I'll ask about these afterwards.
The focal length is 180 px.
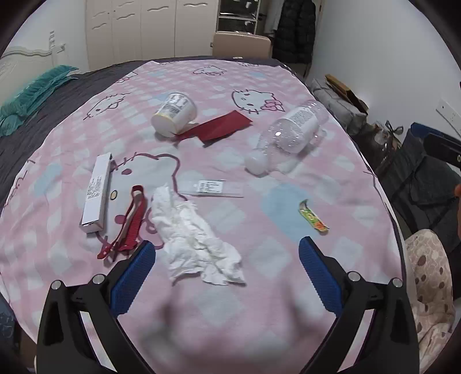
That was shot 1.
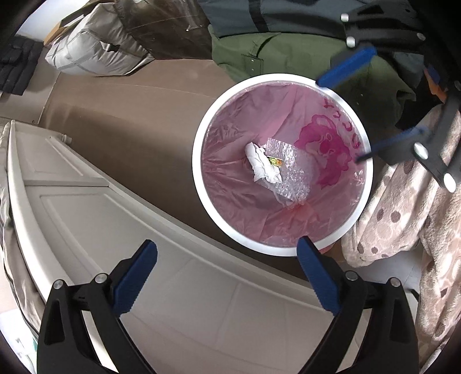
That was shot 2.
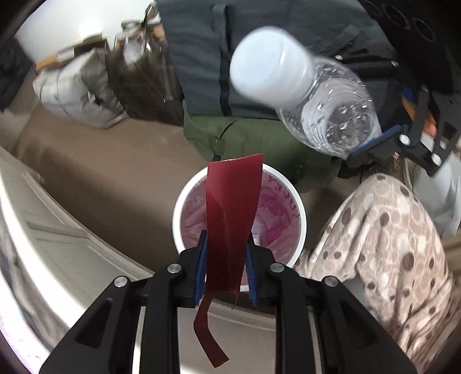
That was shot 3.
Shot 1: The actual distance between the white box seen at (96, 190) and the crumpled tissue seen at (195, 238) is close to 5.4 in.
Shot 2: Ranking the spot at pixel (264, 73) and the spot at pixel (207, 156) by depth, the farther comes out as the spot at pixel (264, 73).
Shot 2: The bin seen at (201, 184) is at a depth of 9.2 in.
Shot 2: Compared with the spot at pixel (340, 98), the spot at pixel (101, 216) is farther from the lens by 2.8 in.
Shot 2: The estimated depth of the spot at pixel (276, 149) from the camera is 16.7 in.
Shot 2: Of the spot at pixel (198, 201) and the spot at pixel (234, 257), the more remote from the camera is the spot at pixel (198, 201).
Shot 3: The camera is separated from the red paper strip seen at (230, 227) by 4.4 in.
